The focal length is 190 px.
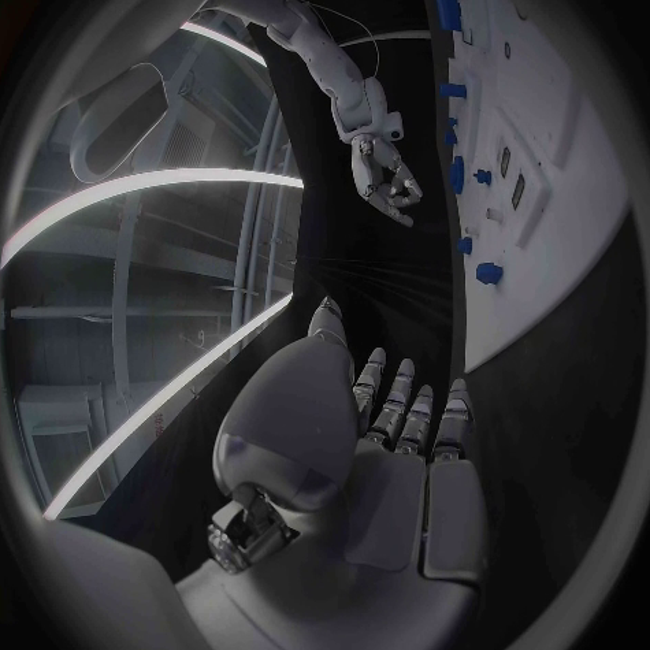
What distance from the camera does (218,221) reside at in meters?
2.133

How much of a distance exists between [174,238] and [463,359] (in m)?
2.532

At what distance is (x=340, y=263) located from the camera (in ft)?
4.432

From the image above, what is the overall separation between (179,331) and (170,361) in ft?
1.087

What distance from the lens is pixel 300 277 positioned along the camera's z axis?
62.08 inches

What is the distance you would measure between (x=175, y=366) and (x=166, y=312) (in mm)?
588

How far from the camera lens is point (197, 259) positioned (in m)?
1.813

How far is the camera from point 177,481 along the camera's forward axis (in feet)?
1.434

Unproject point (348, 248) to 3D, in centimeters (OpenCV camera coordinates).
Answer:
(16.7, -44.4, 130.9)

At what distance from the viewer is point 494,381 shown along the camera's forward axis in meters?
0.114

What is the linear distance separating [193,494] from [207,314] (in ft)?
7.020

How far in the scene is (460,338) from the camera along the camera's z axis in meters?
0.215

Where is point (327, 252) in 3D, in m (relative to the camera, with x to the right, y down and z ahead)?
(0.021, -0.462, 1.450)

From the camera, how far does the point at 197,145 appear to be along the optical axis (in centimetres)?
178.2

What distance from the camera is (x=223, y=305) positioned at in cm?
235.2

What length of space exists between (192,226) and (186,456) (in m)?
2.185

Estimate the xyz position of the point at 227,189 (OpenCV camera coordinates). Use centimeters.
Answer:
(-135.3, -151.1, 215.9)

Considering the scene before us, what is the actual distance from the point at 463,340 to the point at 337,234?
133.4cm
